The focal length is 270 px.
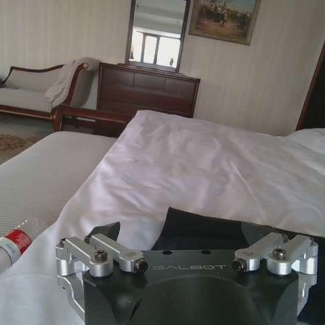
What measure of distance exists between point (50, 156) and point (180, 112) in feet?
7.25

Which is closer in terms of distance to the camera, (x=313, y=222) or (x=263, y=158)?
(x=313, y=222)

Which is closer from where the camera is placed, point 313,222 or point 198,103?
point 313,222

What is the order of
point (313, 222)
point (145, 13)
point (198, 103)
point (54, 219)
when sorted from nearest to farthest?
point (313, 222)
point (54, 219)
point (145, 13)
point (198, 103)

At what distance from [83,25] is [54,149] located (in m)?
2.62

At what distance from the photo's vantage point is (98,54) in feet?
11.24

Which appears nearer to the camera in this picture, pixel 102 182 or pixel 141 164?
pixel 102 182

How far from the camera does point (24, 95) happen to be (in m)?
2.92

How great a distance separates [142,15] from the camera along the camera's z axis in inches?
128.23

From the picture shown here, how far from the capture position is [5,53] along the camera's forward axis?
340.0cm

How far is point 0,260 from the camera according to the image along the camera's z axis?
0.52 meters

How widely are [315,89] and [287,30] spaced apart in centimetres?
83.7

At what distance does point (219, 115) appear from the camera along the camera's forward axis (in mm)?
3695

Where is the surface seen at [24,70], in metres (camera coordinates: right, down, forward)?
(-1.719, -1.145, 3.357)

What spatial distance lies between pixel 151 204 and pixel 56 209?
38.4cm

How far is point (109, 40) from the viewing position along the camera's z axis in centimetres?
337.2

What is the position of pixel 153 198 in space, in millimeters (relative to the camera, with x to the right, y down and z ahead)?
(-20, 79, 591)

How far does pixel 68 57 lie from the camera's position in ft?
11.25

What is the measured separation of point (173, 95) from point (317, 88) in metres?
1.94

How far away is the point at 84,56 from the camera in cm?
342.4

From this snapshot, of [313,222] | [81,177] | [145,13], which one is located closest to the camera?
[313,222]

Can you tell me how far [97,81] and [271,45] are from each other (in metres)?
2.28

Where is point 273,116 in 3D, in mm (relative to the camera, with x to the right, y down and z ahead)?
(1560, -649, 3709)
